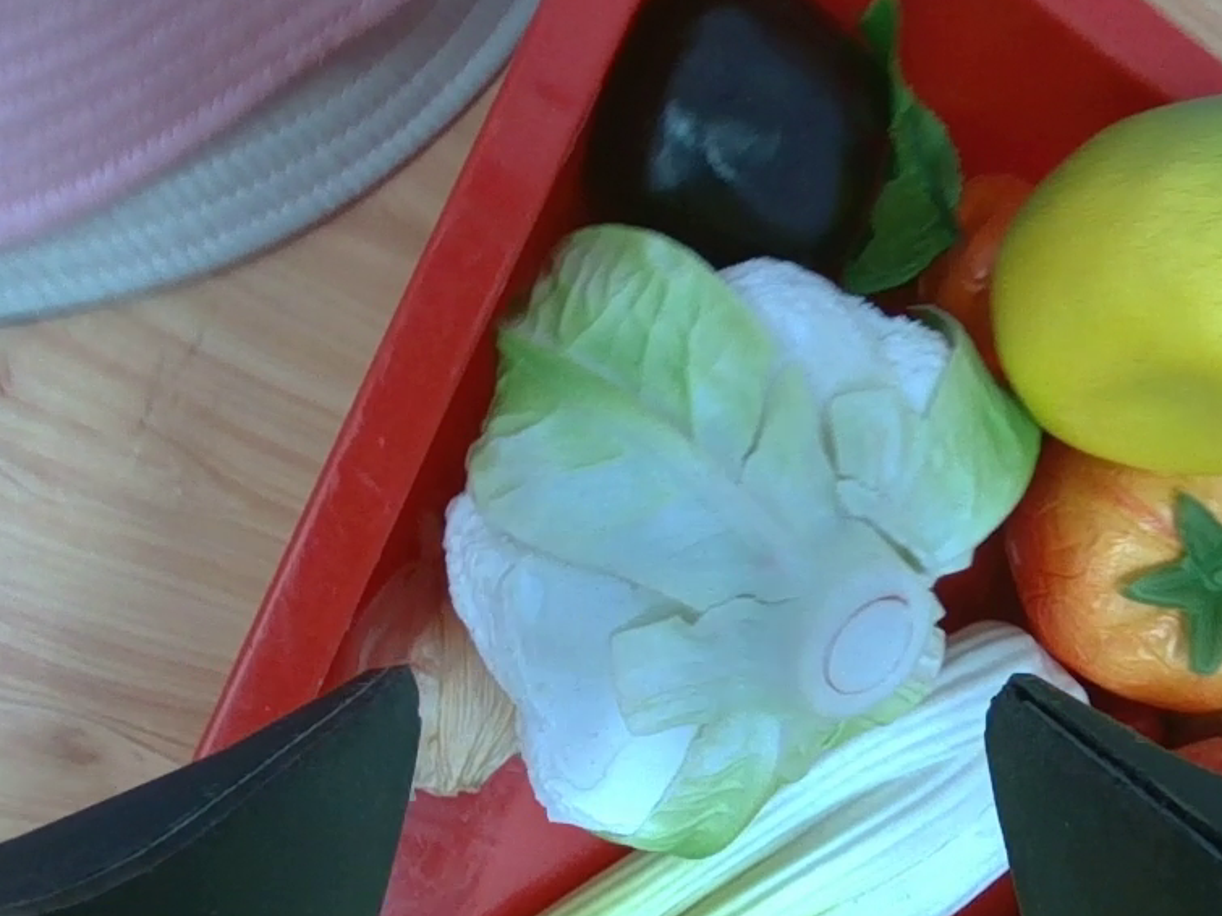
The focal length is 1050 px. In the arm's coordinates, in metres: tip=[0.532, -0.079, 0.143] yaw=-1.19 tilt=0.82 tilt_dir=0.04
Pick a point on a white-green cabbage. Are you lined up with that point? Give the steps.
White-green cabbage: at (698, 510)
Where the gripper would land if lowered straight down: (630, 652)
Offset right in the image ≈ 0.010 m
Offset up in the image ≈ 0.025 m
Image right, in the arm's axes = (cos(yaw), sin(yaw)) = (cos(-1.19), sin(-1.19)) = (0.372, -0.928)
Image up, in the arm's axes = (-sin(yaw), cos(yaw)) = (0.928, 0.372)
Move = offset right × image right + offset up × image up = 0.010 × (0.372, -0.928) + 0.025 × (0.928, 0.372) = (0.027, 0.000) m
Goal = tip + move = (0.532, -0.079) + (0.027, 0.000) = (0.559, -0.079) m
Length of the move = √(0.027² + 0.000²) = 0.027 m
Lined up (within 0.02 m)? 0.027 ≥ 0.02, so no
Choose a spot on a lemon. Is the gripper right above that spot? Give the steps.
Lemon: at (1209, 279)
Where the gripper would land if lowered straight down: (630, 652)
Offset right in the image ≈ 0.093 m
Offset up in the image ≈ 0.063 m
Image right, in the arm's axes = (cos(yaw), sin(yaw)) = (cos(-1.19), sin(-1.19)) = (0.372, -0.928)
Image up, in the arm's axes = (-sin(yaw), cos(yaw)) = (0.928, 0.372)
Move = offset right × image right + offset up × image up = 0.093 × (0.372, -0.928) + 0.063 × (0.928, 0.372) = (0.093, -0.063) m
Goal = tip + move = (0.532, -0.079) + (0.093, -0.063) = (0.625, -0.142) m
Length of the move = √(0.093² + (-0.063)²) = 0.112 m
Lined up (within 0.02 m)? 0.112 ≥ 0.02, so no
